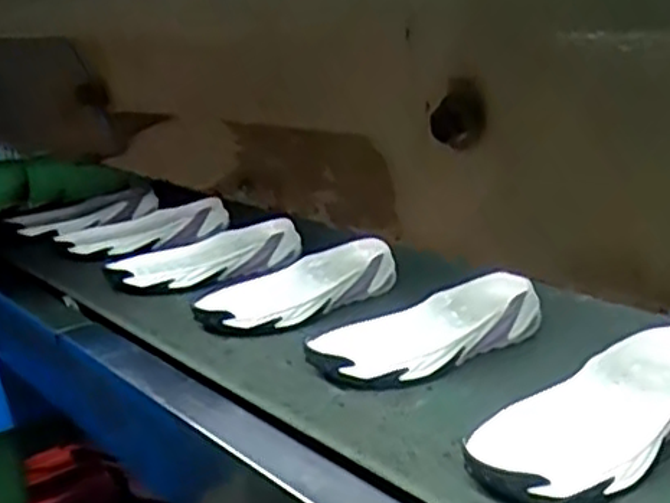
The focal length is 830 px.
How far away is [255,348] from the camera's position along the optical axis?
60.5cm

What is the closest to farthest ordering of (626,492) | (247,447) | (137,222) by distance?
(626,492), (247,447), (137,222)

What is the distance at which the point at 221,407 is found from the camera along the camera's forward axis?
52.8cm

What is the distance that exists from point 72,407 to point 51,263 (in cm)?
12.4

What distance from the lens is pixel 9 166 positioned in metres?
0.562

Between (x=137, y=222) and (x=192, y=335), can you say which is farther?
(x=137, y=222)

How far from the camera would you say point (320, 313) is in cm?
64.4

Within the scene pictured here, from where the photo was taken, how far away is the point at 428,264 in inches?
24.32

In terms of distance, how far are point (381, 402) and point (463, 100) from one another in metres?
0.381

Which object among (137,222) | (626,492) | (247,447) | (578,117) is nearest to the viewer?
(578,117)

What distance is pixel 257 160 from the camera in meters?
0.237

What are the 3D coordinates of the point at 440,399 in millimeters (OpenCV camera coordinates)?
(70, 99, 549)

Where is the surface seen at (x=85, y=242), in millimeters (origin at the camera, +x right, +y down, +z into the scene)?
(-203, -7, 681)

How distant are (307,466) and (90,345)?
0.208 meters

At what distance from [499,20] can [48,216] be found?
58.2 centimetres

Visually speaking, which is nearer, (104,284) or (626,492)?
(626,492)

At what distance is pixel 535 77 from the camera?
175 millimetres

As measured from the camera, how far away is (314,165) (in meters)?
0.224

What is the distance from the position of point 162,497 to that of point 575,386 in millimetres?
526

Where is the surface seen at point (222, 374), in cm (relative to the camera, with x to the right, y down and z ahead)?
(-7.8, 8.5, 57.4)

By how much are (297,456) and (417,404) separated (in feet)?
0.345

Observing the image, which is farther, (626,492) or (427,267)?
(427,267)

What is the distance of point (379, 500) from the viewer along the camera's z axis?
0.441 meters
